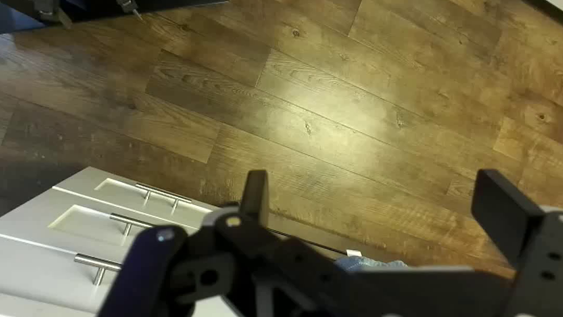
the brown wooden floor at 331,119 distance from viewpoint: 142.1 cm.
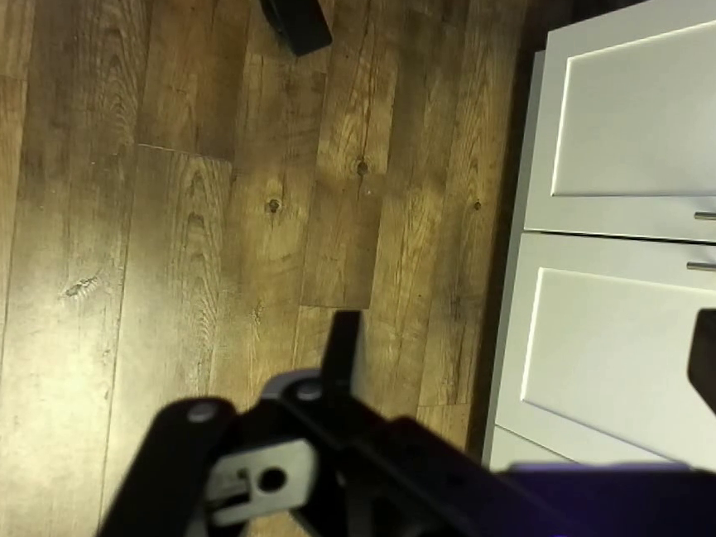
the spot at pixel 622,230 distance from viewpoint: 105.9 cm.
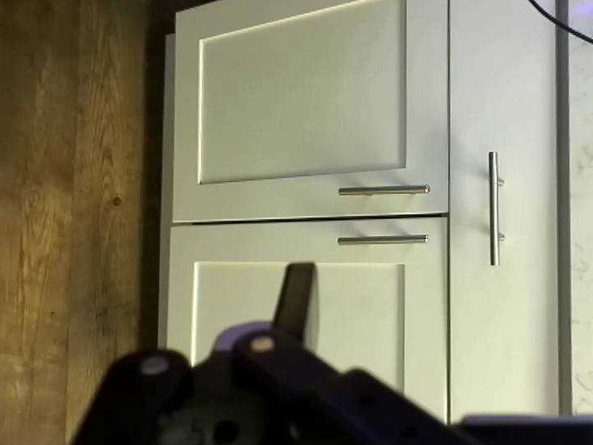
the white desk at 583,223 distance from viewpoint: 73.5 cm.
